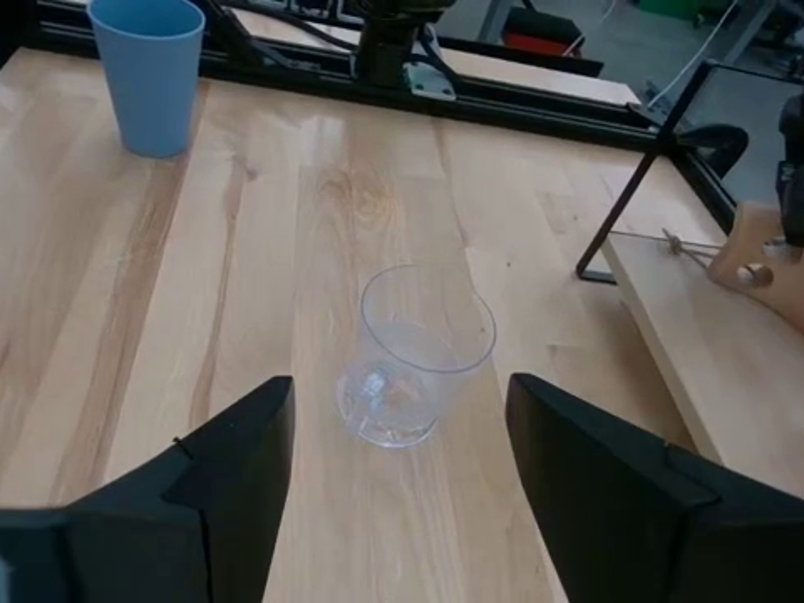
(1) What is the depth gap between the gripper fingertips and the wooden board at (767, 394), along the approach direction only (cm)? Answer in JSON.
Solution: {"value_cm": 20.5}
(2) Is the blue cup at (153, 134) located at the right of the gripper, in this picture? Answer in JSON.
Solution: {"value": false}
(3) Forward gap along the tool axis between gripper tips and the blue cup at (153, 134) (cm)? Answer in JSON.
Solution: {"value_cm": 35.6}
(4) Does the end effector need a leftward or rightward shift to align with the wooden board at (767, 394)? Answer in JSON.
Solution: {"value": "right"}
